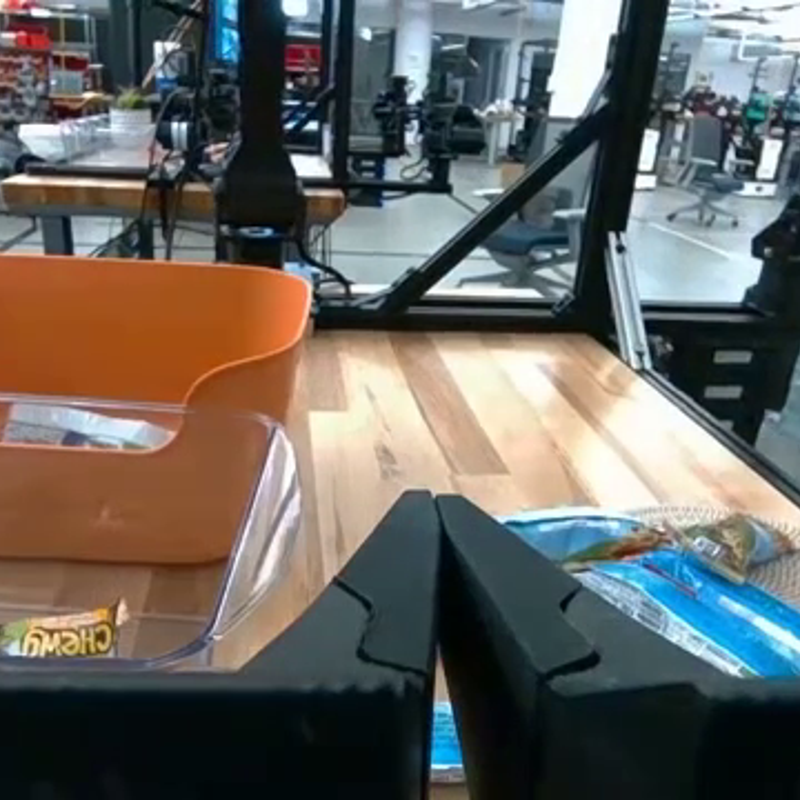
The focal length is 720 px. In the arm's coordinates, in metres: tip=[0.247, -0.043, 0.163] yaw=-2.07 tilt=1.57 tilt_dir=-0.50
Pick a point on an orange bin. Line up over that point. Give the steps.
Orange bin: pixel (163, 334)
Going straight down, the gripper lands: below the picture
Error right in the picture ~ -0.160 m
Error up in the picture ~ 0.400 m
Picture right, in the arm's axes = (cos(yaw), sin(yaw)) = (cos(-2.07), sin(-2.07)) = (-0.479, -0.878)
Picture up, in the arm's axes = (-sin(yaw), cos(yaw)) = (0.878, -0.479)
Move = error right * picture right + error up * picture up = -0.160 * (-0.479, -0.878) + 0.400 * (0.878, -0.479) = (0.428, -0.051) m
Target = tip + move = (0.247, -0.043) + (0.428, -0.051) = (0.675, -0.094) m
Distance to move = sqrt(0.428**2 + (-0.051)**2) = 0.431 m
Already lined up (within 0.02 m)? 0.431 >= 0.02, so no
